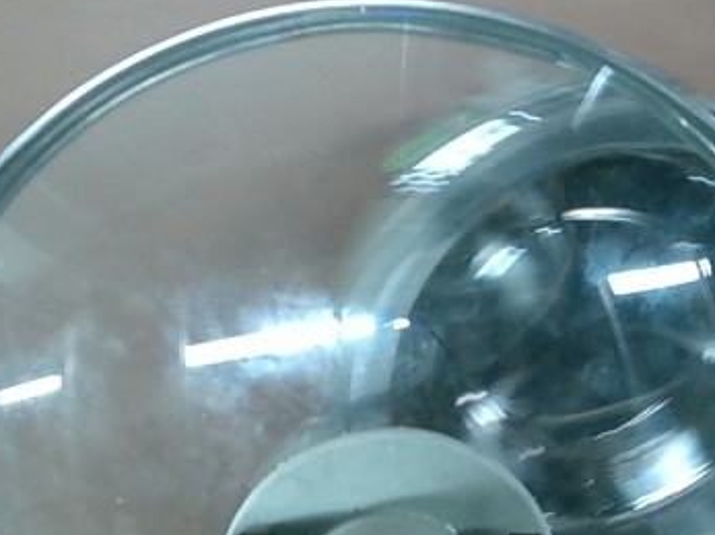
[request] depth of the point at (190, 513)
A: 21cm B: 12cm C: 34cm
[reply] A: 21cm
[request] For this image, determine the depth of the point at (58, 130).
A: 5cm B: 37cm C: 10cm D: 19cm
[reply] D: 19cm
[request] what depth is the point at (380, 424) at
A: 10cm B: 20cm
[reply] B: 20cm
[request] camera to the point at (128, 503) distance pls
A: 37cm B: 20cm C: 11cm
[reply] B: 20cm
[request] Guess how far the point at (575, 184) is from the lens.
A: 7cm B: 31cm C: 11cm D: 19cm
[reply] D: 19cm
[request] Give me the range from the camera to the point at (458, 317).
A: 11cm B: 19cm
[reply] B: 19cm
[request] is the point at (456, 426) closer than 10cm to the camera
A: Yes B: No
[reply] B: No
